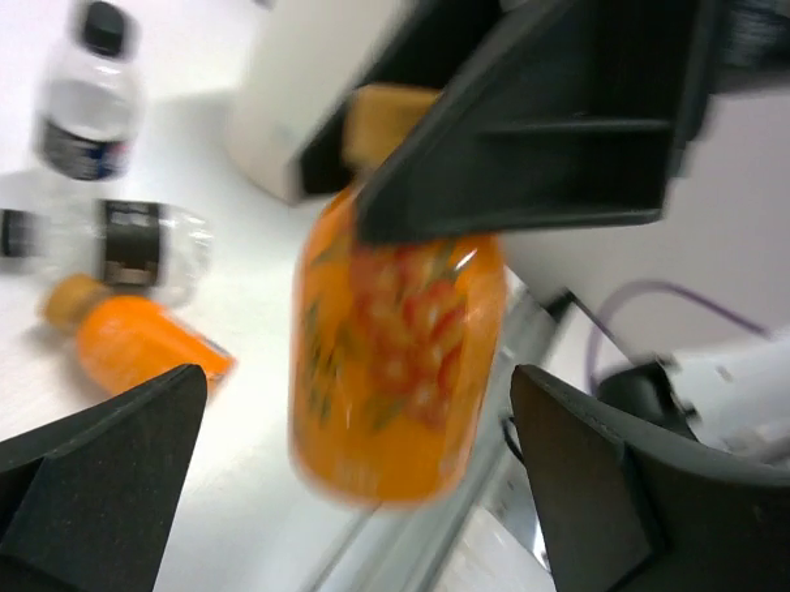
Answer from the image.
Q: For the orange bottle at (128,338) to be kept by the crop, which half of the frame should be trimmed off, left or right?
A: right
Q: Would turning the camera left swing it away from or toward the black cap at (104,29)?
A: toward
